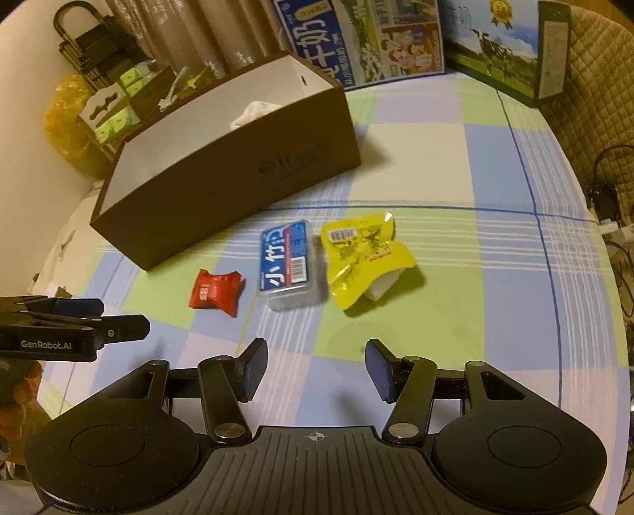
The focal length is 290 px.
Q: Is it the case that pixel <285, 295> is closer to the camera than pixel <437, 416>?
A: no
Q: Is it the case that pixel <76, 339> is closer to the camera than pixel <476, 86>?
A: yes
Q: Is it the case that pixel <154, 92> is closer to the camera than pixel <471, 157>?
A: no
